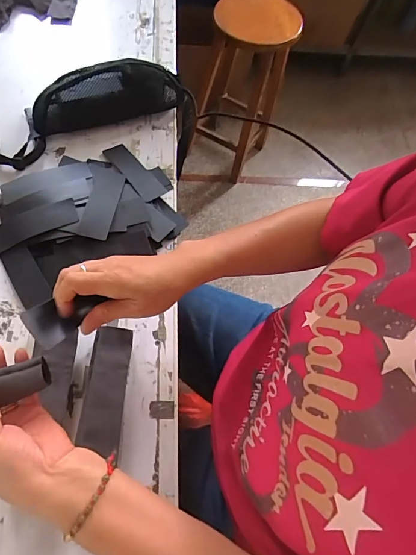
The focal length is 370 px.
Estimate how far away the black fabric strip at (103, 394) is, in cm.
46.6
